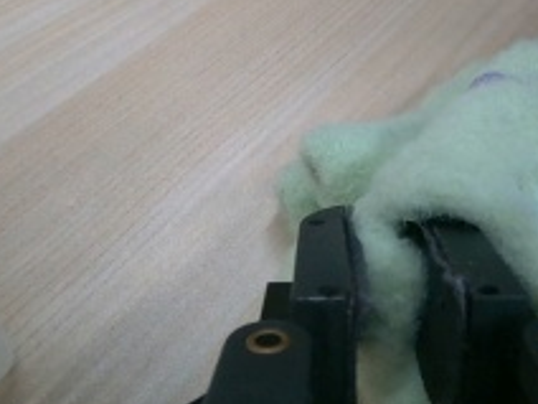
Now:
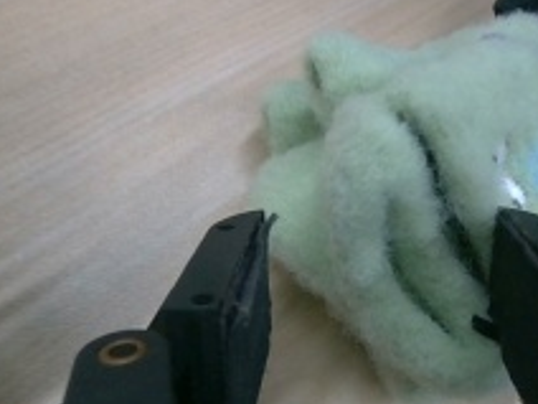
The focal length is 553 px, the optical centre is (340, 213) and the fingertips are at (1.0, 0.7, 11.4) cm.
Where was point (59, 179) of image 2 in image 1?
[97, 309]
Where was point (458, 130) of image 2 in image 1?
[465, 190]
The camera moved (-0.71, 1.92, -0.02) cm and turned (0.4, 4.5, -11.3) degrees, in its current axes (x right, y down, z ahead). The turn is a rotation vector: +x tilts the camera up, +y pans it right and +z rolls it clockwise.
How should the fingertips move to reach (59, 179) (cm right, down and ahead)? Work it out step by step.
Same point in image 1: (97, 309)
Lens distortion: small
With the camera's turn undone = (97, 309) rotated by (-0.4, -4.5, 11.3) degrees = (28, 261)
Disparity in y = 261 - 179 = 82 px
Pixels from centre = 261 - 213 = 48 px
Depth = (focal length * move down - pixels from centre * move ahead) / disparity = (553 * 1.92 - 48 * (-0.02)) / 82 = (1061.76 - (-0.96)) / 82 = 1062.72 / 82 = 13.0 cm
Right of the camera = (x - centre x) * depth / focal length = (59 - 340) * 13.0 / 553 = -6.6 cm
Down from the camera = (y - centre y) * depth / focal length = (179 - 213) * 13.0 / 553 = -0.8 cm
Offset = (right, down, depth) - fingertips = (-6.6, -0.8, 13.0) - (1.0, 0.7, 11.4) = (-7.6, -1.5, 1.6) cm
Between the fingers? no
